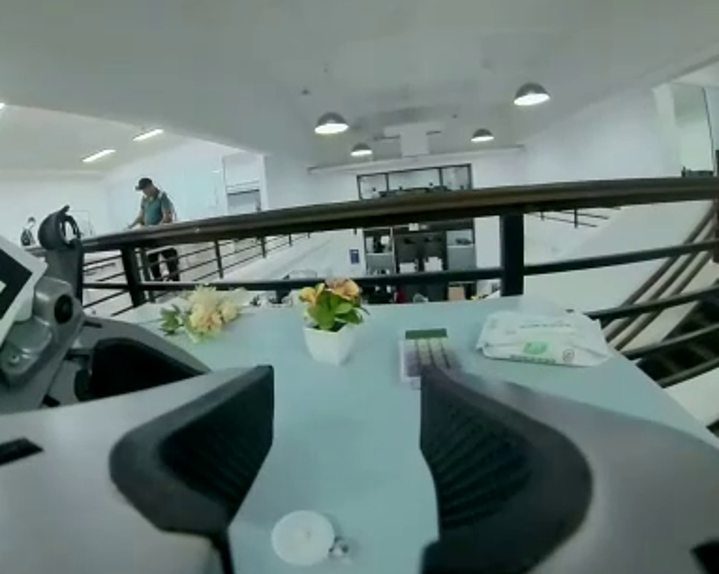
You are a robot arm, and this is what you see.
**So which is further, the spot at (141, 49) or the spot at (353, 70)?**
the spot at (353, 70)

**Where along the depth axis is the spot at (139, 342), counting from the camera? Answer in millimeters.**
173 mm

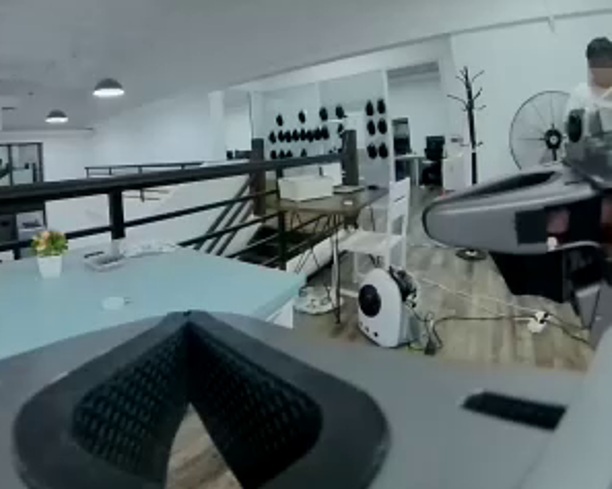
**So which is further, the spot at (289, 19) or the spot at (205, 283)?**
the spot at (289, 19)

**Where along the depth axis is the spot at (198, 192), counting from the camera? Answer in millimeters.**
3416 mm

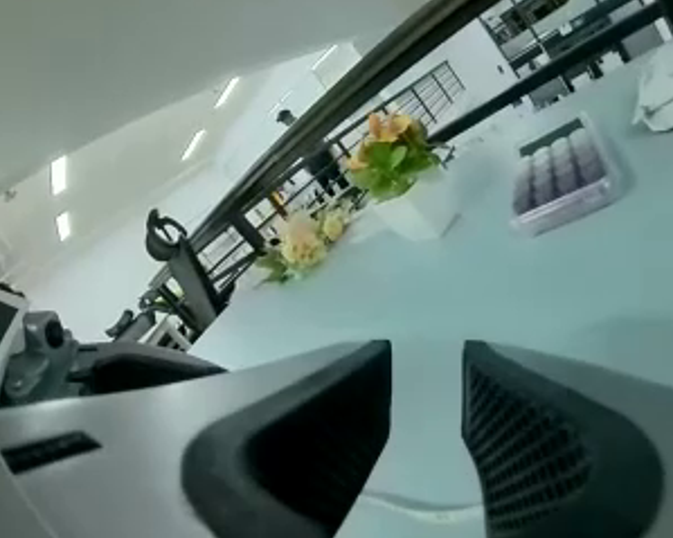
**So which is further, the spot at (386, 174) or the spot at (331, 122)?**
the spot at (331, 122)

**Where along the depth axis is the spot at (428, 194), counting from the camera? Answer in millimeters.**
345 mm

